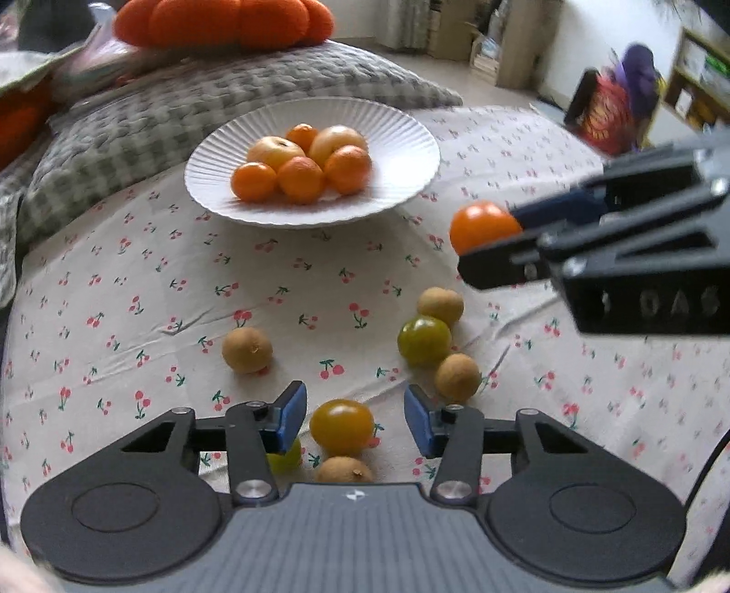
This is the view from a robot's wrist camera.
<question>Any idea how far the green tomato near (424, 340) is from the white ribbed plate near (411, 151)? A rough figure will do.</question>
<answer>approximately 18 cm</answer>
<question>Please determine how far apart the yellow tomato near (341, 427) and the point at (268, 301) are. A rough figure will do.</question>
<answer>approximately 10 cm</answer>
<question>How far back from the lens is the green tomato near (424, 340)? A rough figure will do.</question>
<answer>approximately 18 cm</answer>
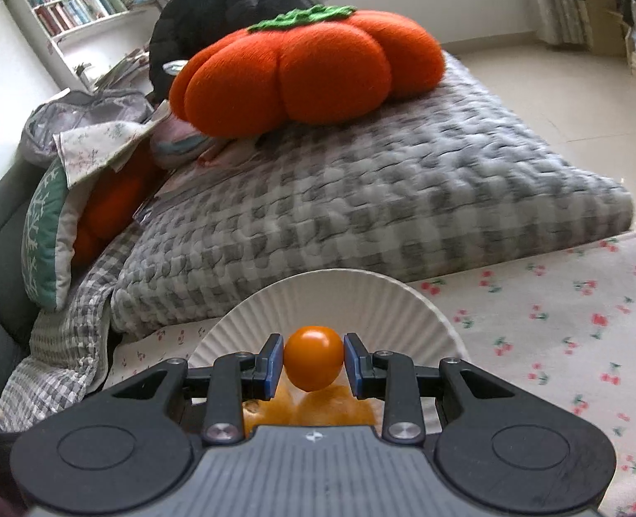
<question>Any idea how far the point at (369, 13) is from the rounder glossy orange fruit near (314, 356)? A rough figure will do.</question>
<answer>approximately 42 cm</answer>
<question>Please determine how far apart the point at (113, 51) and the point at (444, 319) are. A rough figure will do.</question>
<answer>approximately 217 cm</answer>
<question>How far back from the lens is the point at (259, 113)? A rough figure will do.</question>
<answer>approximately 28 cm</answer>
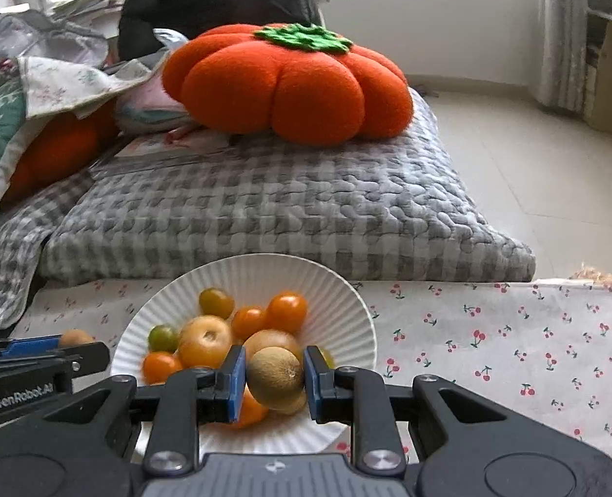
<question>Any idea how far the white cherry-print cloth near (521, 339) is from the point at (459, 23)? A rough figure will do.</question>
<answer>approximately 215 cm</answer>
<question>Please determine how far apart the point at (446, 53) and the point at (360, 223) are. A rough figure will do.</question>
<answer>approximately 208 cm</answer>
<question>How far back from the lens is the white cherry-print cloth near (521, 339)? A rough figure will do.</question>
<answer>approximately 29 cm</answer>
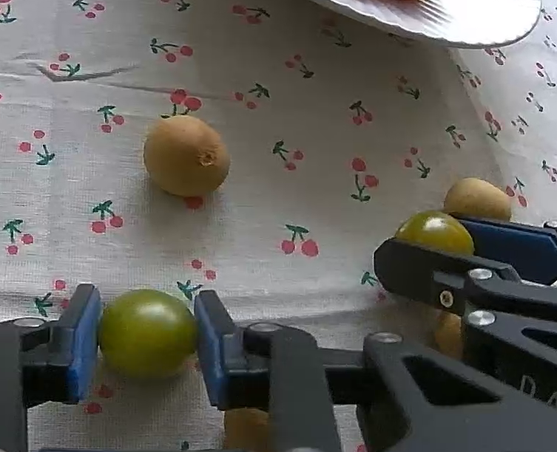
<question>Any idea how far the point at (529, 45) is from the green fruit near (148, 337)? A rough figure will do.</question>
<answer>approximately 31 cm</answer>
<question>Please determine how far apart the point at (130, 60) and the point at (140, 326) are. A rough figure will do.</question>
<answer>approximately 12 cm</answer>
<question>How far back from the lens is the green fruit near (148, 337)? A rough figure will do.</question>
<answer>approximately 14 cm</answer>
